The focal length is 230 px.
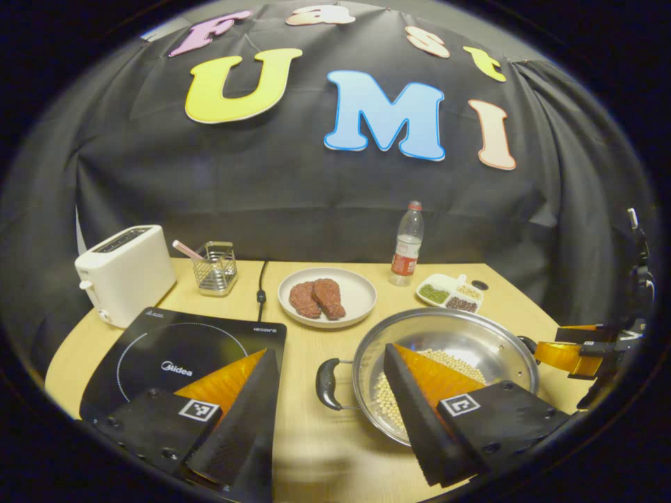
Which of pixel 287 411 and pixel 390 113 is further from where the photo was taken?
pixel 390 113

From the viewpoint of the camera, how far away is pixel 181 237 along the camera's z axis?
1.932 ft

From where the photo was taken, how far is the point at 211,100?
42.3 cm

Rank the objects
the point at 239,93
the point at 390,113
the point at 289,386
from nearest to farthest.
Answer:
the point at 289,386
the point at 239,93
the point at 390,113

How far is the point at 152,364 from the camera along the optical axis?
197mm

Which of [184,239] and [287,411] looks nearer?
[287,411]

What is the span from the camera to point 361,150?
573 mm

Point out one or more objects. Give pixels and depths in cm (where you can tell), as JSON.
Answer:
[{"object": "small wire holder", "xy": [215, 268]}, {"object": "black induction cooktop", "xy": [168, 349], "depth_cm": 23.5}, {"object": "white toaster", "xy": [124, 273]}, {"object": "white plate", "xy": [358, 283], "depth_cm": 55.6}]

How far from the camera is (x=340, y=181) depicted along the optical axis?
60.4 cm

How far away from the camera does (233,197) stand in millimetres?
574

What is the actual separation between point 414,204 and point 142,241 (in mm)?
640

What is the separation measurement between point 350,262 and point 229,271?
14.65 inches

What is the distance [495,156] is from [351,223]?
0.619 metres

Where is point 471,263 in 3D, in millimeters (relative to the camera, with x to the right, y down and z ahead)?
(518, 50, 737)

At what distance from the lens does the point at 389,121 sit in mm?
542

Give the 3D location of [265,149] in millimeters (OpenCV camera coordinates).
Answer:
(-189, -319, 534)

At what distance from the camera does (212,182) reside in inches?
21.30

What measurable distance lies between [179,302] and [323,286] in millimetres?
353
